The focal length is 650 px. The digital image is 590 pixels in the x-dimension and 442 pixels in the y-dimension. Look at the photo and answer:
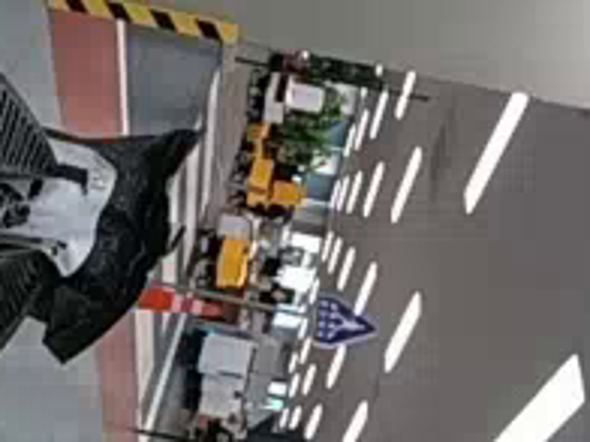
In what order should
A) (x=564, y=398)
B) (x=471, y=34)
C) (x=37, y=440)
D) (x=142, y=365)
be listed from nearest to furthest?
(x=471, y=34)
(x=564, y=398)
(x=37, y=440)
(x=142, y=365)

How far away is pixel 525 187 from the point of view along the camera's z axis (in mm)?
4221

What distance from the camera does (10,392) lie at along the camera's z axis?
3086mm

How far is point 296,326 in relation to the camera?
844.7 cm

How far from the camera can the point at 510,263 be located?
418.4 cm

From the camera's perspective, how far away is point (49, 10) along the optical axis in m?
2.697

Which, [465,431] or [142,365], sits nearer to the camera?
[465,431]

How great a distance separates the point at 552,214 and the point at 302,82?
604.2 cm

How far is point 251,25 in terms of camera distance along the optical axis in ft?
8.285

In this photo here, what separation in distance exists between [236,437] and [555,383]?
17.635 ft

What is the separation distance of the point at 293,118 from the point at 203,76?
10.995 feet

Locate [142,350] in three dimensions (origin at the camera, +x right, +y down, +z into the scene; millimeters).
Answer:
(-1335, 1134, 5653)

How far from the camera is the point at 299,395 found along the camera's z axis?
8.311 meters

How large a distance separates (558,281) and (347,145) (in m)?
6.157

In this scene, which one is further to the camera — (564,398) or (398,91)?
(398,91)

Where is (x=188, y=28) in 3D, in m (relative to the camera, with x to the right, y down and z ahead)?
(-0.427, -0.768, 2.564)

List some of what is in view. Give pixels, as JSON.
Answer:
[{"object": "packet", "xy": [118, 248]}]

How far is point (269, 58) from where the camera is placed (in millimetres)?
9188
